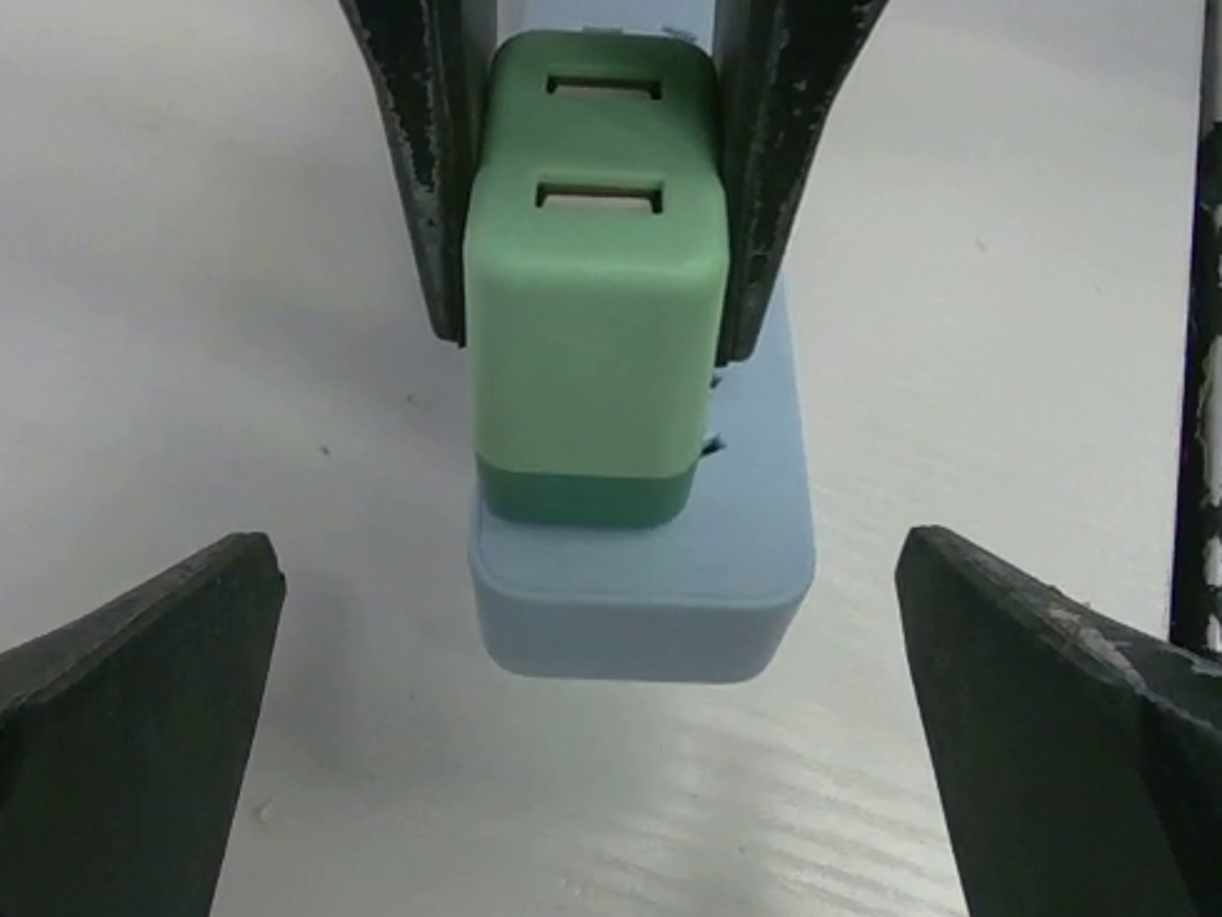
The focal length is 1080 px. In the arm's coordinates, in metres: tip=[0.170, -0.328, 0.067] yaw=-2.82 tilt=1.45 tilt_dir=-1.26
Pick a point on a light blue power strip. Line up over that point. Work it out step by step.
Light blue power strip: pixel (663, 603)
Going straight down, the gripper lands at: (590, 553)
Gap right in the image ≈ 0.008 m
Gap up in the image ≈ -0.013 m
Image right, in the arm's axes = (cos(yaw), sin(yaw)) = (cos(-2.82), sin(-2.82)) = (-0.949, -0.316)
Image up, in the arm's axes = (-sin(yaw), cos(yaw)) = (0.316, -0.949)
Move = gap right × image right + gap up × image up = 0.008 × (-0.949, -0.316) + (-0.013) × (0.316, -0.949) = (-0.012, 0.010) m
New position = tip + move = (0.170, -0.328) + (-0.012, 0.010) = (0.158, -0.318) m
Length of the move = √((-0.012)² + 0.010²) = 0.016 m
Lined up before the move (within 0.02 m)? 0.016 < 0.02, so yes
